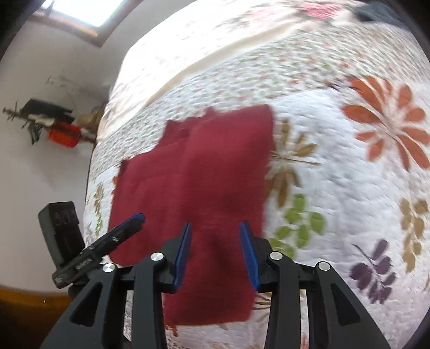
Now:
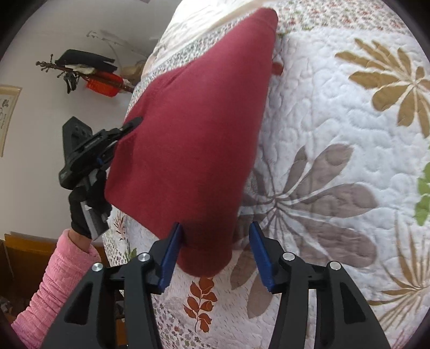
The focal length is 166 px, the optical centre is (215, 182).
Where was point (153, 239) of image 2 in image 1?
hidden
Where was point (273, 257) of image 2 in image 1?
on the gripper
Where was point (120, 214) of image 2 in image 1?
hidden
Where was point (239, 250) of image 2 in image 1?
hidden
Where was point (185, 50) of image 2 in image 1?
[129, 125]
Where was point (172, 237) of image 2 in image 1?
on the gripper
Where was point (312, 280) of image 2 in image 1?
on the gripper
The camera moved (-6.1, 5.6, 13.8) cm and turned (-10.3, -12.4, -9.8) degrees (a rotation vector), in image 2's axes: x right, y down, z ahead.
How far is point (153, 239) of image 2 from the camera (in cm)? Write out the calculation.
In image 1: hidden, so can't triangulate
Depth by eye: about 26.6 cm
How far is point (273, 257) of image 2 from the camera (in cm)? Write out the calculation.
In image 1: it moves with the camera, so can't triangulate
Depth by eye: about 8.0 cm
